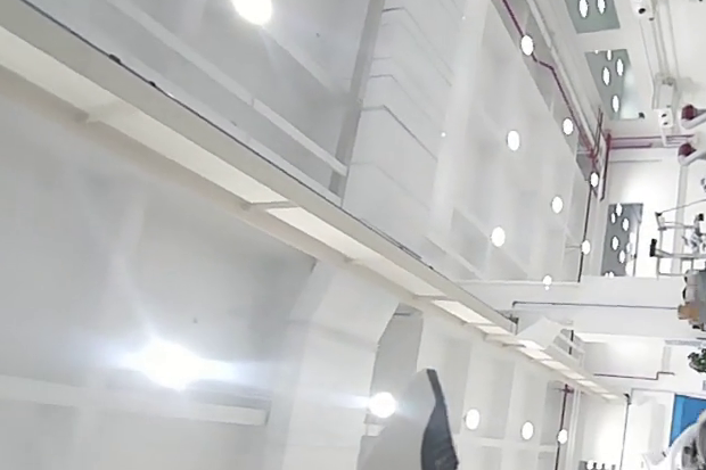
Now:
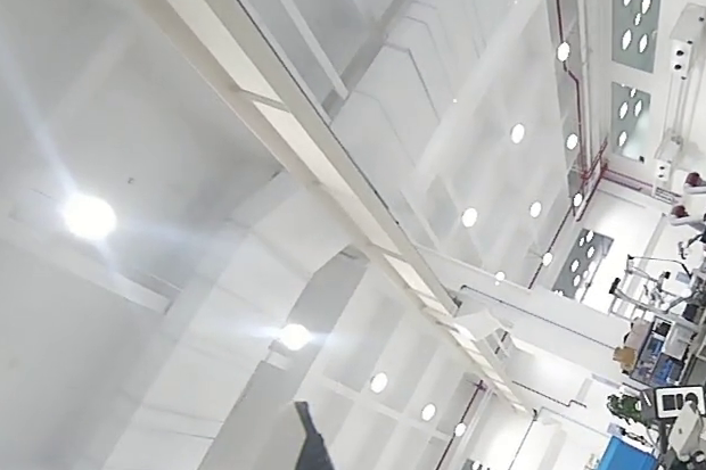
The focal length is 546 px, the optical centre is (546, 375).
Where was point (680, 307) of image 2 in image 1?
out of view
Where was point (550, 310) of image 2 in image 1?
[603, 294]
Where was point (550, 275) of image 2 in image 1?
[595, 261]
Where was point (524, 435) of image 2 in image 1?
[624, 421]
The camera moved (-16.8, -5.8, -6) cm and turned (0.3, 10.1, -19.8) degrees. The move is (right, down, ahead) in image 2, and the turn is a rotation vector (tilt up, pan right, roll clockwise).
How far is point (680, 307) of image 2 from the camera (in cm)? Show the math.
In image 1: out of view, so can't triangulate
Depth by eye ≈ 679.6 cm
